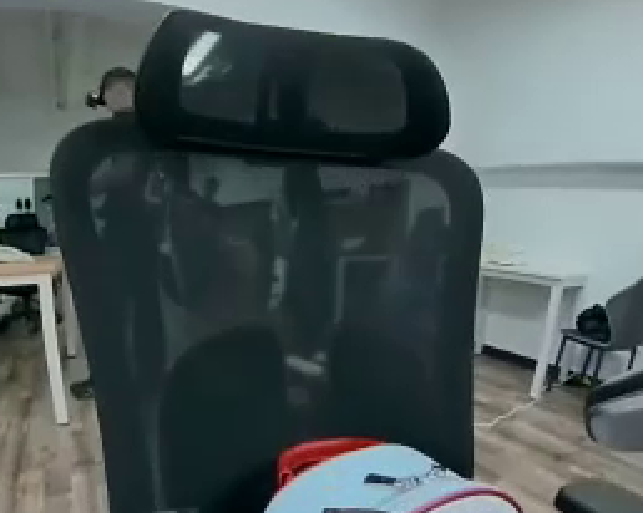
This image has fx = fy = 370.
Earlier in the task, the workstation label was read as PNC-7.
(1) Between the surface at 502,237 and the bag at 382,489, what's closest to the camera? Format: JSON
Solution: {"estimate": "bag at 382,489"}
(2) How far is the surface at 427,133 from me, looking through this camera, in m? Format: JSON
Solution: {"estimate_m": 0.46}
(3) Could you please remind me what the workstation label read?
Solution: The workstation label read PNC-7.
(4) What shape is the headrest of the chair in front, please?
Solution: A rounded rectangle
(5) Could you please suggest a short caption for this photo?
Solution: Black mesh chair in an office
(6) I'd like the distance from the camera to the surface at 547,48. (Unit: m) Format: JSON
Solution: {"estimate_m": 2.44}
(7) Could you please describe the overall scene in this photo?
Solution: A black mesh office chair with a headrest fills much of the view in a room with pale walls and a wood-look floor. A light blue and red item sits in front of it at the bottom, and white-legged tables and other chairs stand around the room. Part of a person's head can be seen behind the chair on the left.
